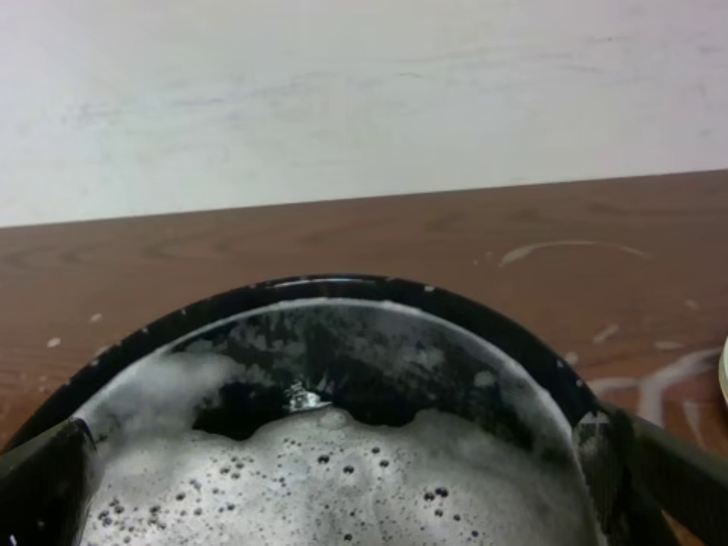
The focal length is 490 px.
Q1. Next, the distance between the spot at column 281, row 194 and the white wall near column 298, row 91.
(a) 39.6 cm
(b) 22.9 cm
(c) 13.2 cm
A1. (c) 13.2 cm

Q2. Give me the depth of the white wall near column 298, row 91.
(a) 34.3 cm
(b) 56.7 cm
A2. (b) 56.7 cm

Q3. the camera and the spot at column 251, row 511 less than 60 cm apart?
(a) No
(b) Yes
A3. (b) Yes

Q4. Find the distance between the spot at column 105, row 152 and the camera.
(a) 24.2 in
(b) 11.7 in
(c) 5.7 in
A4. (a) 24.2 in

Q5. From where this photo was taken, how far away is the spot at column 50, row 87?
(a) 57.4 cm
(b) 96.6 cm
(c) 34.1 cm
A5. (a) 57.4 cm

